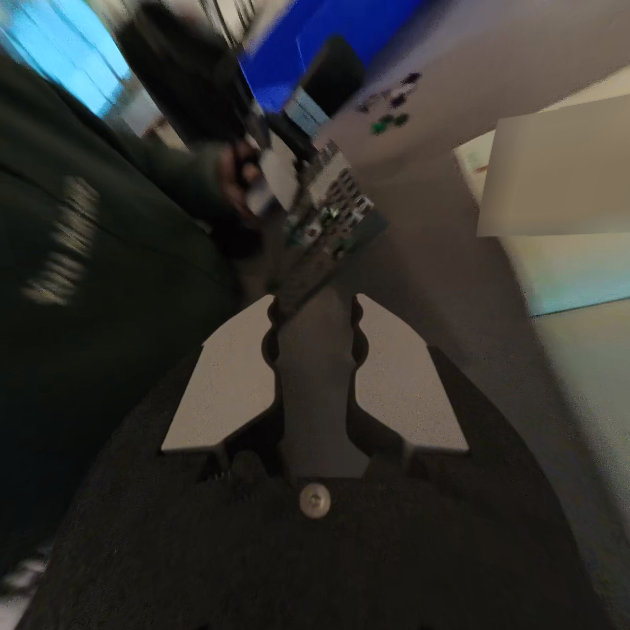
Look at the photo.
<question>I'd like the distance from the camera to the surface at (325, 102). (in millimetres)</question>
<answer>About 264 mm from the camera.</answer>
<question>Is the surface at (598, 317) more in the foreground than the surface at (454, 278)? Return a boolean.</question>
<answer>true</answer>
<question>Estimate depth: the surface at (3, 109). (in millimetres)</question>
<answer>It's roughly 228 mm from the lens.</answer>
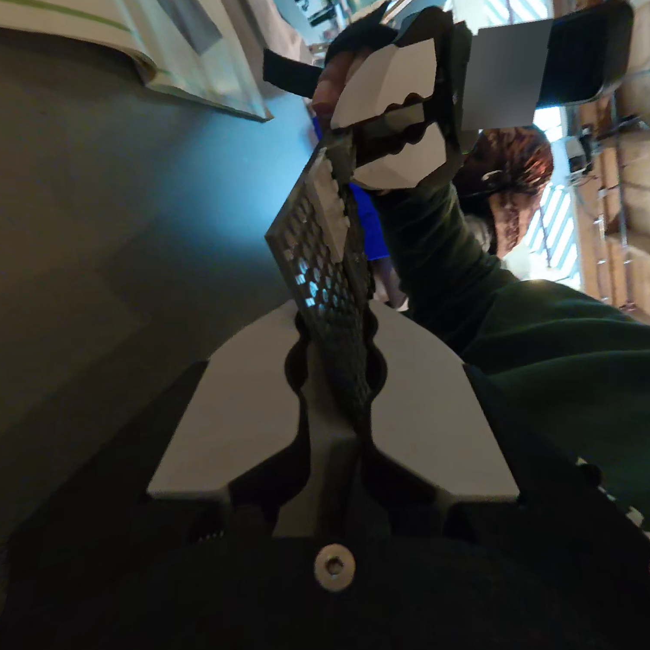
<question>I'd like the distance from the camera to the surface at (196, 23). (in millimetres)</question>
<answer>About 266 mm from the camera.</answer>
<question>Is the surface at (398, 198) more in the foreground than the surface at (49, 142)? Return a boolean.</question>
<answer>false</answer>
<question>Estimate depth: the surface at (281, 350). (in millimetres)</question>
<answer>It's roughly 98 mm from the lens.</answer>
